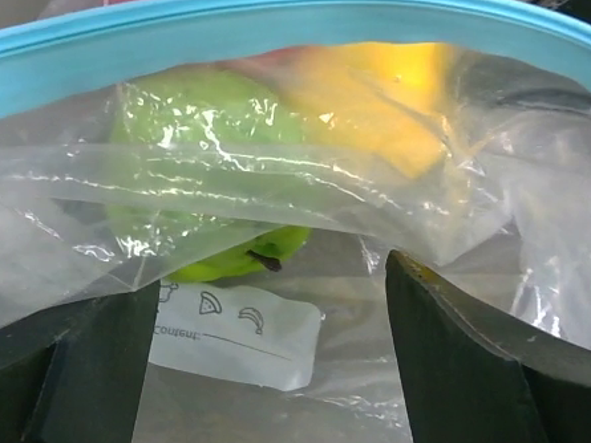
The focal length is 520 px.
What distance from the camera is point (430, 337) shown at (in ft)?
0.36

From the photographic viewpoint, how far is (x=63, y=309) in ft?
0.33

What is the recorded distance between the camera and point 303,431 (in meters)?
0.20

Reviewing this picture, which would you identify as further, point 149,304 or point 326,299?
point 326,299

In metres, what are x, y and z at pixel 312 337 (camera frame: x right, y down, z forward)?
(0.006, 0.044, 0.198)

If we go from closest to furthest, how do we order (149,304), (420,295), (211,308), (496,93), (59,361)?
(59,361), (420,295), (149,304), (496,93), (211,308)

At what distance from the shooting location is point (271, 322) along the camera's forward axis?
194 mm

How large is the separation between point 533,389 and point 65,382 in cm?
7.0

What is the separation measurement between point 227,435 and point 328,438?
39 millimetres

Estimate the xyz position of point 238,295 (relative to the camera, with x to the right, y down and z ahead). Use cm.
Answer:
(-2.1, 2.7, 19.4)

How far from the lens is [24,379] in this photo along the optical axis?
7.1 centimetres

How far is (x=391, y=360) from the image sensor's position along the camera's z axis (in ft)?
0.70

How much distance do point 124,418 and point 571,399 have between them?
0.09m

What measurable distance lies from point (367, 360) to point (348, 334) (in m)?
0.01

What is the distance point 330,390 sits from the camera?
20.3 centimetres

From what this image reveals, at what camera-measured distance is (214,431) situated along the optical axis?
18.6cm

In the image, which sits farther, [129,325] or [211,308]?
[211,308]
